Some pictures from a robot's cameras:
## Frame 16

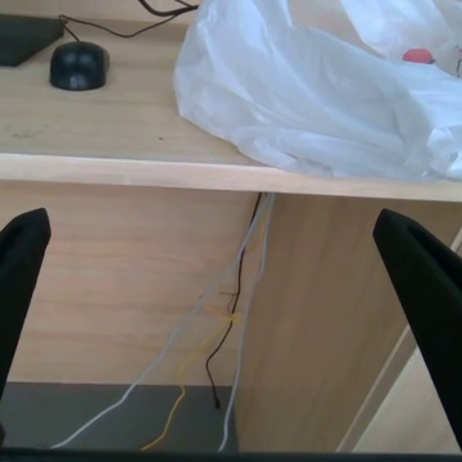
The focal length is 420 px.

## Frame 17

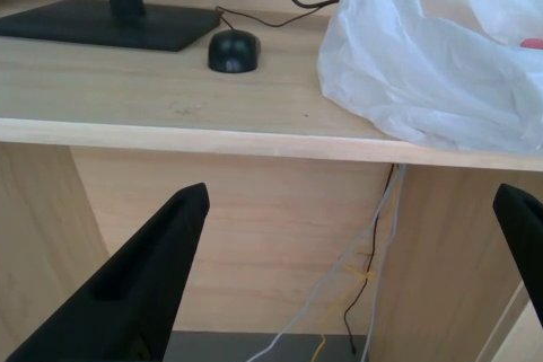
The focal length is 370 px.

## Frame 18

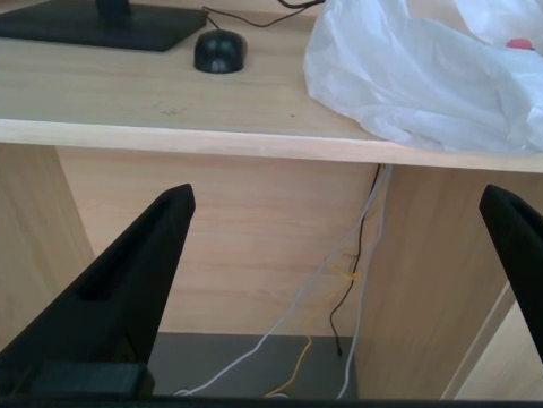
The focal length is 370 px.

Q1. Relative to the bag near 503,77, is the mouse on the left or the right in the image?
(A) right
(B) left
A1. B

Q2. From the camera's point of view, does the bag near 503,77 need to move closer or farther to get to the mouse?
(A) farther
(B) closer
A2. A

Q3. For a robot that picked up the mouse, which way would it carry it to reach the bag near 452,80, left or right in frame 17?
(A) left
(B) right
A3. B

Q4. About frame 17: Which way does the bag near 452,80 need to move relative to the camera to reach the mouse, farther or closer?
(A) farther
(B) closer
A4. A

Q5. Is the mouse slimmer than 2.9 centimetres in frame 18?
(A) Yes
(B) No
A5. B

